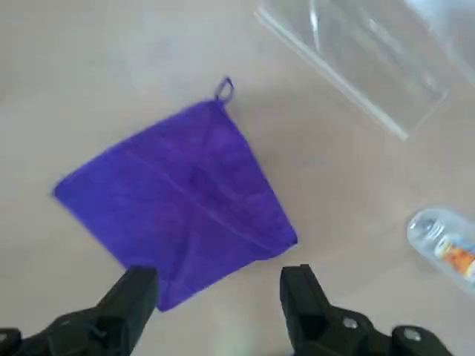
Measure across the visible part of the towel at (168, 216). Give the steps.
Physical size ≈ 27.5 cm
Edges: (110, 252), (257, 163)
Size in pixels = √((257 − 110)² + (252 − 163)²) = 172 px
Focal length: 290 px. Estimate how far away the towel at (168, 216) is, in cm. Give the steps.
Distance = focal length × physical size / size in pixels = 290 × 27.5 / 172 = 46.4 cm
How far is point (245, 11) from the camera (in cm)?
36.3
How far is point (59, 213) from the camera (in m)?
0.43
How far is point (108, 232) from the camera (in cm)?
44.6
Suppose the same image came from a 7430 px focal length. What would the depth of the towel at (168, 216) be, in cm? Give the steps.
Distance = focal length × physical size / size in pixels = 7430 × 27.5 / 172 = 1187.9 cm
